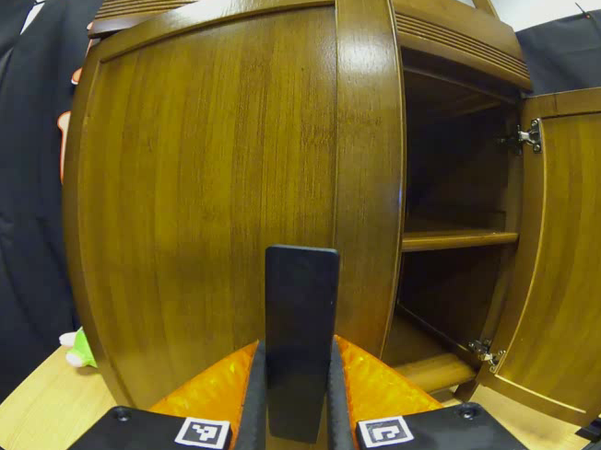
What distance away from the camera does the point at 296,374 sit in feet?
0.368

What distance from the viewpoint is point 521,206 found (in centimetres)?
36.3

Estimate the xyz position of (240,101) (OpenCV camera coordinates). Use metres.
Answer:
(-0.036, -0.084, 0.160)

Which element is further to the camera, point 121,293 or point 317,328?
point 121,293

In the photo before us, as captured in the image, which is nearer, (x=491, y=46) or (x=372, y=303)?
(x=372, y=303)

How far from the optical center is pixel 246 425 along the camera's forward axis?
68 millimetres

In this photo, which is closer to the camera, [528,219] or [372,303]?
[372,303]

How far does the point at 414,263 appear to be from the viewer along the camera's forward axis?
2.057 ft

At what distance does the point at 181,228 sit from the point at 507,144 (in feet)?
1.568

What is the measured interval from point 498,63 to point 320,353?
0.458 m

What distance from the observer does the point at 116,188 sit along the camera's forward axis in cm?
19.2

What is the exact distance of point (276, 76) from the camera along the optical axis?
15.2cm

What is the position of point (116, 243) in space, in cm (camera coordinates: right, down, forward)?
(-14.4, 1.9, 19.9)

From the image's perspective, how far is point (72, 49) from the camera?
553 millimetres

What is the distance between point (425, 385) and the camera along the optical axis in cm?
39.8

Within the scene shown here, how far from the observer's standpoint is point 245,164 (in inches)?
6.47

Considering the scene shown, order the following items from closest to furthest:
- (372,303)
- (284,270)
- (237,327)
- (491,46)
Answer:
(284,270)
(372,303)
(237,327)
(491,46)

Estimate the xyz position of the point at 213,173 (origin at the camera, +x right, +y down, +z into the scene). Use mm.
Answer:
(-53, -35, 170)

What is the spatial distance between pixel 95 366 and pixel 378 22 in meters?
0.741

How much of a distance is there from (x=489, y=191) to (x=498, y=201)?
27 millimetres

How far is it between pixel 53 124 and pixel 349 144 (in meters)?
0.938

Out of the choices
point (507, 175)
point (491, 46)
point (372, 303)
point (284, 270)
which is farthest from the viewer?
point (507, 175)

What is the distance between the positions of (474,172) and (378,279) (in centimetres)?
43.8
